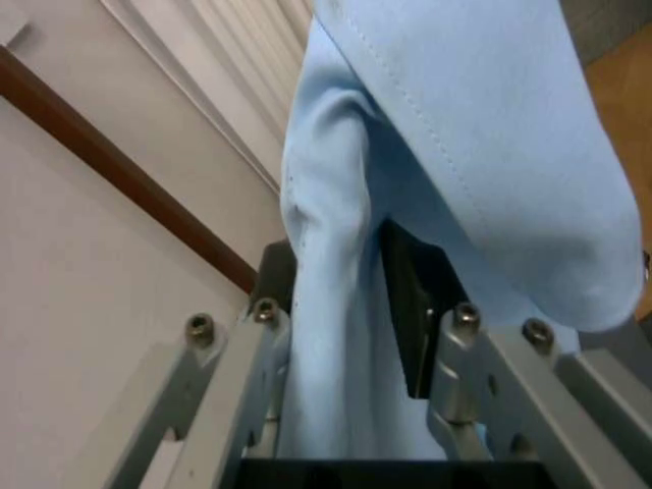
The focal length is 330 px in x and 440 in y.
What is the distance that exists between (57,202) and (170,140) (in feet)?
1.228

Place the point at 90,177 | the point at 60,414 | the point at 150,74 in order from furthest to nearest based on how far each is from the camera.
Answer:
the point at 150,74 > the point at 90,177 > the point at 60,414

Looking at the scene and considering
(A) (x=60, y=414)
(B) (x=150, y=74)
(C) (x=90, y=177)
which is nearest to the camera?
(A) (x=60, y=414)

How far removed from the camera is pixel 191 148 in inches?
37.76

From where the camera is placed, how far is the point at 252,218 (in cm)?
110.5

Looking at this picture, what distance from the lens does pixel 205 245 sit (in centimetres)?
79.7

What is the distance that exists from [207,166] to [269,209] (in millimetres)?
275

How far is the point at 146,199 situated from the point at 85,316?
236 mm

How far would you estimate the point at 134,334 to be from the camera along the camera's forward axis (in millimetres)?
589

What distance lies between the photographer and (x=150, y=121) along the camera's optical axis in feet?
2.894

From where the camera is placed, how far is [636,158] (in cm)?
104.2

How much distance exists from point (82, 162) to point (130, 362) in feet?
1.047

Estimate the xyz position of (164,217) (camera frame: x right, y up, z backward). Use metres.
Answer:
(-0.357, 0.050, -0.741)

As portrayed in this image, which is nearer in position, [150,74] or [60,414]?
[60,414]

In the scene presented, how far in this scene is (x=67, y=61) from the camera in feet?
2.407

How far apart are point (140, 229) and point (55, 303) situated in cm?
20.1

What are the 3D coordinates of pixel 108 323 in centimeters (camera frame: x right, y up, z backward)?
(-36.8, -9.8, -56.2)

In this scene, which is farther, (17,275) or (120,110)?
(120,110)

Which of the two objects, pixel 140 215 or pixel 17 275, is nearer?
pixel 17 275

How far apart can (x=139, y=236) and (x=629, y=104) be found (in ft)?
4.960

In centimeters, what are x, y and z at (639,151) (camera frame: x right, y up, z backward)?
(100.9, 23.0, -104.4)

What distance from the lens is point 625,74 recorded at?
1.137 metres

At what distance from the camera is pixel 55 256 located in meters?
0.538
